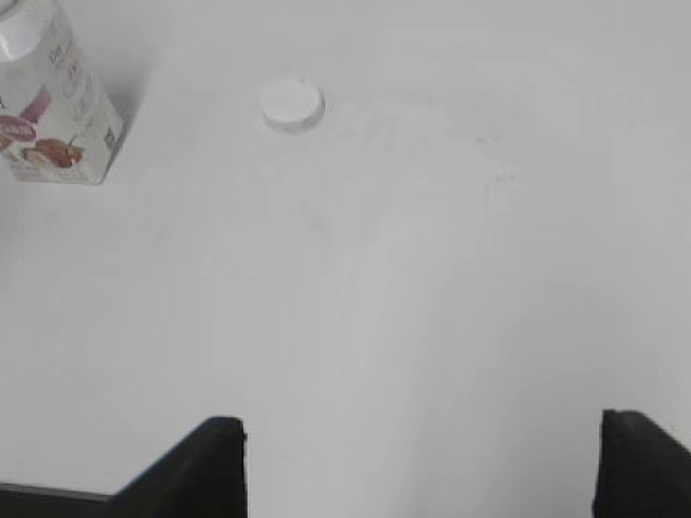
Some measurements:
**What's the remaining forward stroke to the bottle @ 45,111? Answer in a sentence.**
Measured along the approach axis, the fingertips are short of the bottle @ 45,111 by 30.0 centimetres.

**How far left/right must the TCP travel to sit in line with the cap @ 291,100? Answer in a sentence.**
Measured sideways from the fingers, the position of the cap @ 291,100 is 7.8 centimetres to the left.

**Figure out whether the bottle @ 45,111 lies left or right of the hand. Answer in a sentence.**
Relative to the end effector, the bottle @ 45,111 falls on the left.

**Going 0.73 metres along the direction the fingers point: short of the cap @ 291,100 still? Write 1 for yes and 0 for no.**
0

